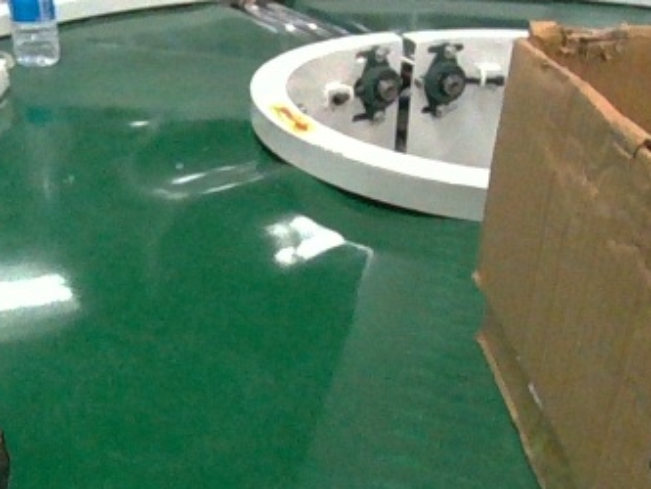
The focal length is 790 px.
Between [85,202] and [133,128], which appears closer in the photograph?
[85,202]

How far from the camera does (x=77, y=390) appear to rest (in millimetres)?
466

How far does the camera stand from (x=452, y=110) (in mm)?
1211

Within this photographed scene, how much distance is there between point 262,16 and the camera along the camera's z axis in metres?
1.45

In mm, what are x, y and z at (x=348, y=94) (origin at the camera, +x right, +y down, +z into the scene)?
(31, -210, 1110)

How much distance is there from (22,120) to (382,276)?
51.9cm

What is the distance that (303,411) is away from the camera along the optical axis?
0.46 metres

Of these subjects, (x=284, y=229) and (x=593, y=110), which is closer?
(x=593, y=110)

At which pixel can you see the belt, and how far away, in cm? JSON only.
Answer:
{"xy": [176, 362], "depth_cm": 49.6}

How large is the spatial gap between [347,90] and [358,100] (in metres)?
0.03

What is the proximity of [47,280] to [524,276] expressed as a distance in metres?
0.35

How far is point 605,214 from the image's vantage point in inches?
12.77

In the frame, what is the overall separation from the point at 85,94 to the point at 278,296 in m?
0.54

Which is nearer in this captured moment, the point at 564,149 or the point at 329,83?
the point at 564,149

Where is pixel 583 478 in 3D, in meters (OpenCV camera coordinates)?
(0.112, 0.103, 0.349)

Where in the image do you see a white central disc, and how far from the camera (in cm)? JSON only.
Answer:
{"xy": [382, 108], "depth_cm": 115.8}

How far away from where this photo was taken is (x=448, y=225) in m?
0.68

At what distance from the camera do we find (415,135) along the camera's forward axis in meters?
1.22

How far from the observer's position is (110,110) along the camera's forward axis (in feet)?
3.09
